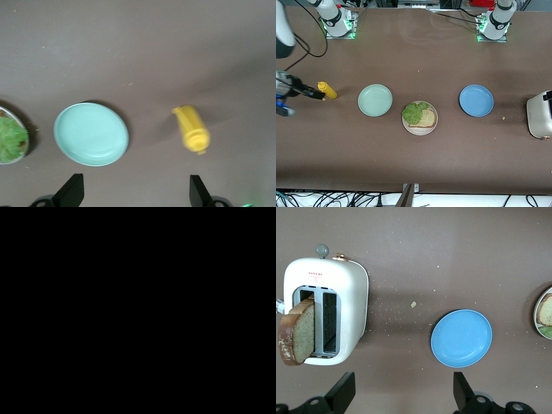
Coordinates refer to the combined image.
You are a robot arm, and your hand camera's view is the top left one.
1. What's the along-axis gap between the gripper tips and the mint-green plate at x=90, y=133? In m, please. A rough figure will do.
0.35 m.
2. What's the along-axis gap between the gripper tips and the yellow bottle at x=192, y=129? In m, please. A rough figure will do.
0.20 m.
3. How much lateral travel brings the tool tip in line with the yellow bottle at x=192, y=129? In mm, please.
Right by 97 mm.
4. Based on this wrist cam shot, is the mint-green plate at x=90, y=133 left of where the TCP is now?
Yes.
